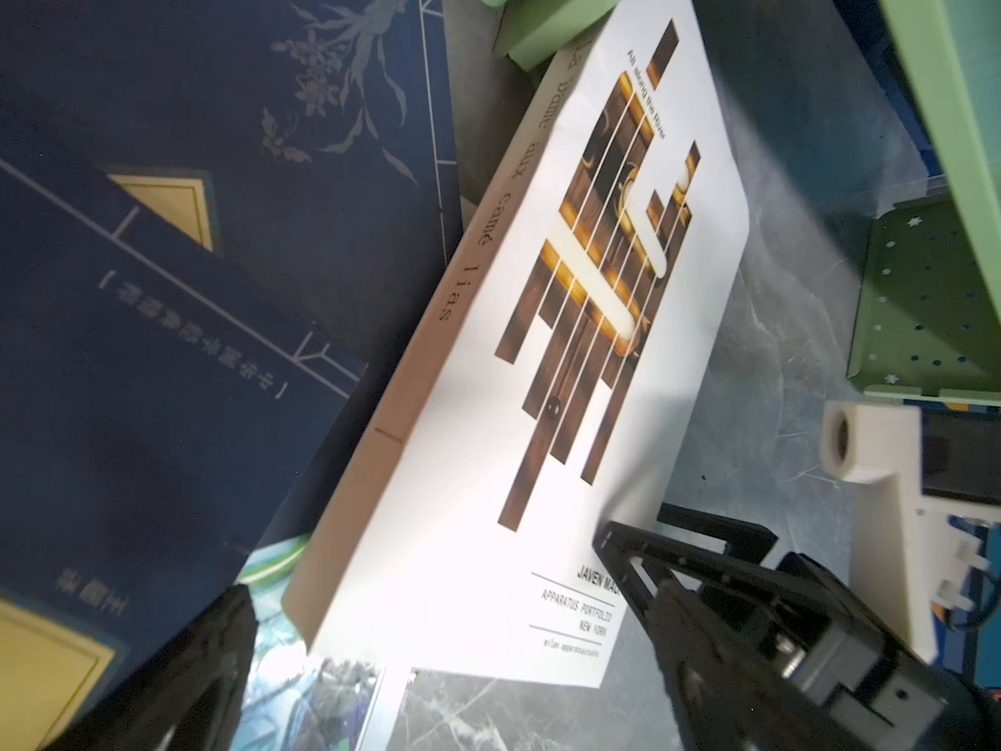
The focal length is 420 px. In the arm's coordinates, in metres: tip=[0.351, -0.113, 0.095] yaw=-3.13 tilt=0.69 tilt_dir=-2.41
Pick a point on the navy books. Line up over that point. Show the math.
Navy books: pixel (65, 390)
Spot straight below the gripper: (393, 555)
Offset right in the image ≈ -0.073 m
Offset up in the image ≈ 0.046 m
Image right, in the arm's axes = (cos(yaw), sin(yaw)) = (cos(-3.13), sin(-3.13)) = (-1.000, -0.012)
Image up, in the arm's axes = (-sin(yaw), cos(yaw)) = (0.012, -1.000)
Move = offset right · image right + offset up · image up = -0.073 · (-1.000, -0.012) + 0.046 · (0.012, -1.000) = (0.074, -0.045) m
Target = tip + move = (0.351, -0.113) + (0.074, -0.045) = (0.425, -0.158) m
Distance to move = √(0.074² + (-0.045)²) = 0.087 m
Already lined up (within 0.02 m)? 0.087 ≥ 0.02, so no
